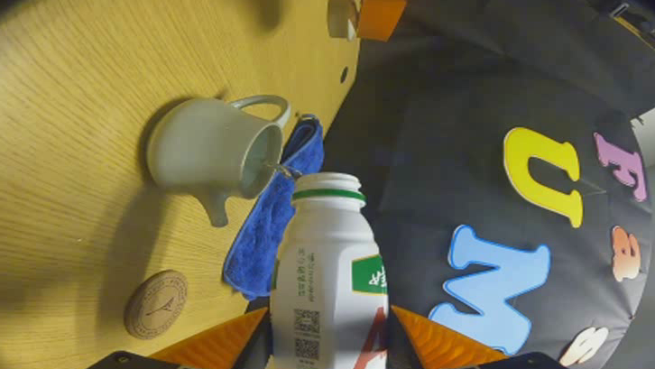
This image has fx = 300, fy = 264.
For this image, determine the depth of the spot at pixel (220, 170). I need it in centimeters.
13.7
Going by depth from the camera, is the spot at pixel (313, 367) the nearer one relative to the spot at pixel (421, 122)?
Yep
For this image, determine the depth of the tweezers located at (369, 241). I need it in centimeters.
No tweezers visible
